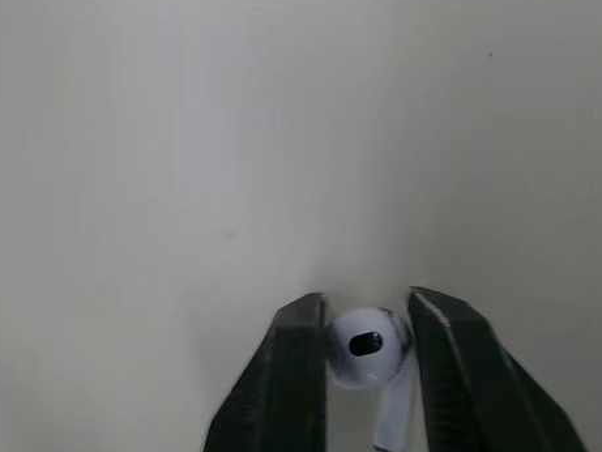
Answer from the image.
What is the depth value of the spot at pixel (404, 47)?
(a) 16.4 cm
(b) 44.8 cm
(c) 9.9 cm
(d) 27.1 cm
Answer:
(c) 9.9 cm
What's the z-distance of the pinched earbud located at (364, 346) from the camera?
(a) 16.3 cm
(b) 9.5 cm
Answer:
(b) 9.5 cm
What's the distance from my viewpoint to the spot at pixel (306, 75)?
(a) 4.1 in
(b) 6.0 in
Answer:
(a) 4.1 in
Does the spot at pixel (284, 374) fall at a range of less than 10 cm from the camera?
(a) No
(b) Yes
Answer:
(b) Yes
